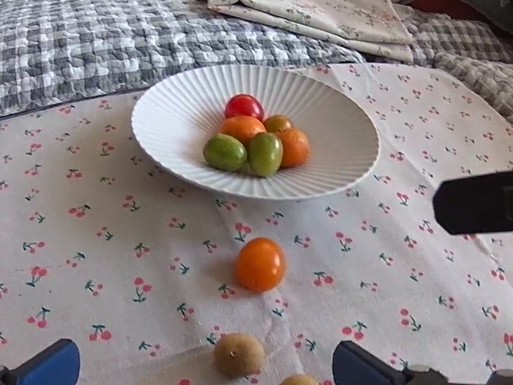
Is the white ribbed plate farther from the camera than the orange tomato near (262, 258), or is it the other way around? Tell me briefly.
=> Probably the white ribbed plate.
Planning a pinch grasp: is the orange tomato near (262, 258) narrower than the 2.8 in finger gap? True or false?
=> true
